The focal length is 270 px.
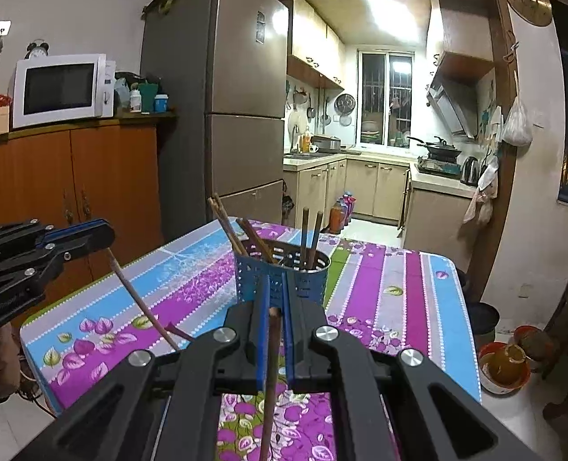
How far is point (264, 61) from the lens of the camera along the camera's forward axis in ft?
3.713

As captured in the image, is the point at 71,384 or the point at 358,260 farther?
the point at 358,260

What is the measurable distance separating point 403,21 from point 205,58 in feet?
7.716

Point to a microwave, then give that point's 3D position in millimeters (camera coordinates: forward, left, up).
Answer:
[61,89], at (581, 739, 457)

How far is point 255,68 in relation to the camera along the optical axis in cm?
109.0

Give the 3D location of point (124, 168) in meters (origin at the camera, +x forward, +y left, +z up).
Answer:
(0.922, 0.629, 0.240)

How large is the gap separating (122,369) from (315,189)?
7.474ft

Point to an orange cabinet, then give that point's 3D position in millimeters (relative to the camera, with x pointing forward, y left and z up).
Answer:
[74, 185], at (740, 735, 149)

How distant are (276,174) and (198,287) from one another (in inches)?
39.72

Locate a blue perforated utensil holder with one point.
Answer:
(281, 269)

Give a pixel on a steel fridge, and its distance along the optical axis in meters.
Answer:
(221, 110), 0.991 meters

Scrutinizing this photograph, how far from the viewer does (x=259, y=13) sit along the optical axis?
3.234 feet

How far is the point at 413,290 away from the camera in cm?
54.7

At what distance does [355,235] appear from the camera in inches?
111.26

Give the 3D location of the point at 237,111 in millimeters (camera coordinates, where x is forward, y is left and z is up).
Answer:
(1069, 198, 506)

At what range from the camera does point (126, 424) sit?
4.1 cm

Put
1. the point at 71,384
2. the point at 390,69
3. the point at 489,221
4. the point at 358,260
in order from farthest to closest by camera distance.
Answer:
the point at 390,69
the point at 489,221
the point at 358,260
the point at 71,384

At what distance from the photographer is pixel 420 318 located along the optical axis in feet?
1.500

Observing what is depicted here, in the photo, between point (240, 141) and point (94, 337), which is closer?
point (94, 337)

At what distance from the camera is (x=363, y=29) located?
7.918ft

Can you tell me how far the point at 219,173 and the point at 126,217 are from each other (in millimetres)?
435
